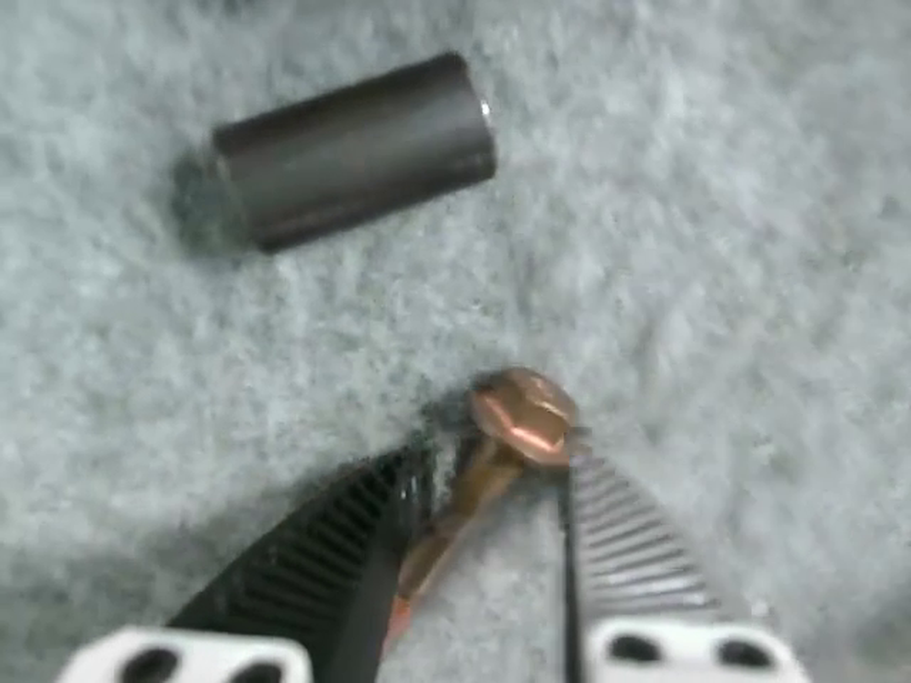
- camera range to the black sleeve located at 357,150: 0.09 m
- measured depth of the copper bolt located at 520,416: 0.11 m
